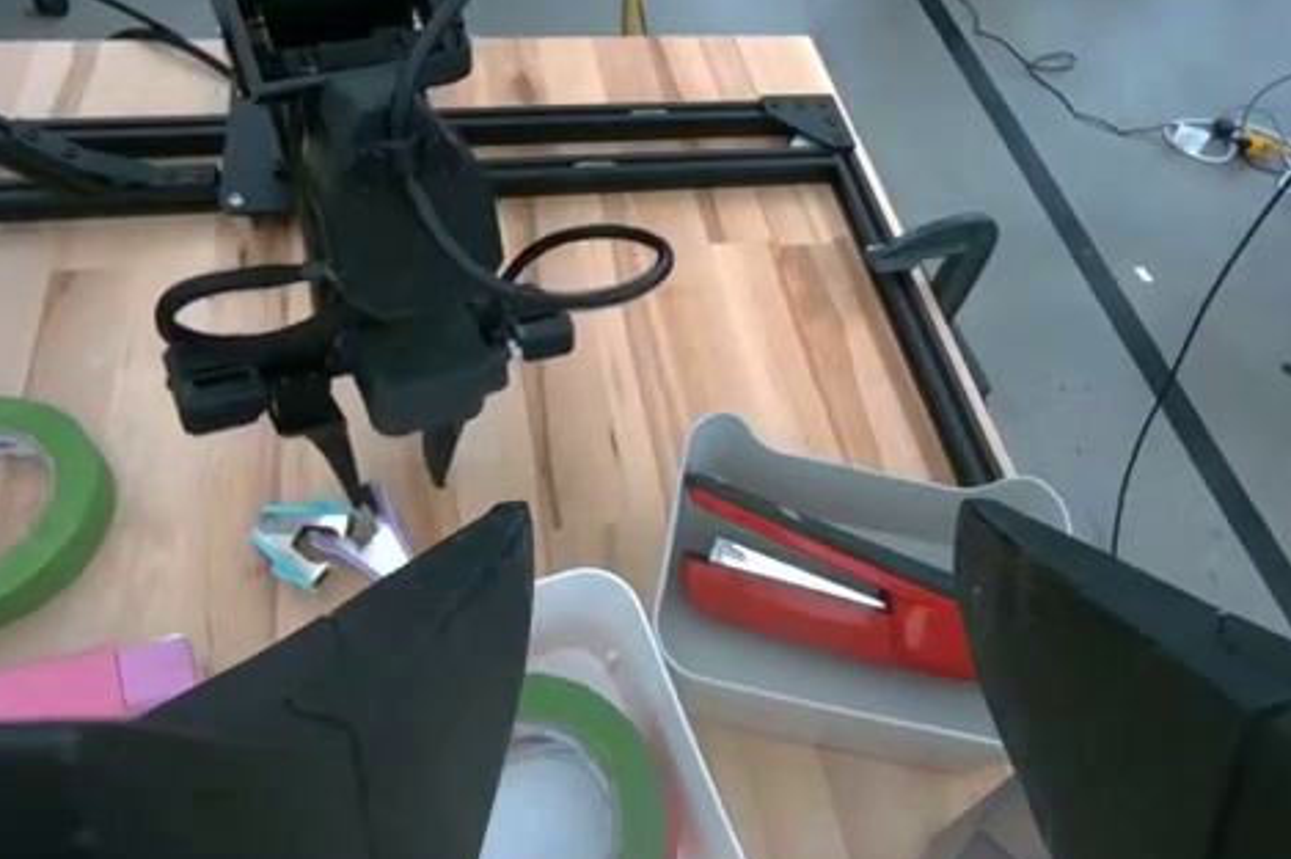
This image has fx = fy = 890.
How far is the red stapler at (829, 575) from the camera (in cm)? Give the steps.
Physical size ≈ 5.9 cm
Edge pixels: (803, 643), (846, 533)
Size in pixels = √((846 − 803)² + (643 − 533)²) = 118 px
Distance from the camera = focal length × physical size ÷ size in pixels = 890 × 5.9 ÷ 118 = 44.5 cm
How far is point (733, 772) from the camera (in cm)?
42.8
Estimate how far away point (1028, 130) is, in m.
2.19
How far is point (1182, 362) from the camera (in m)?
1.80
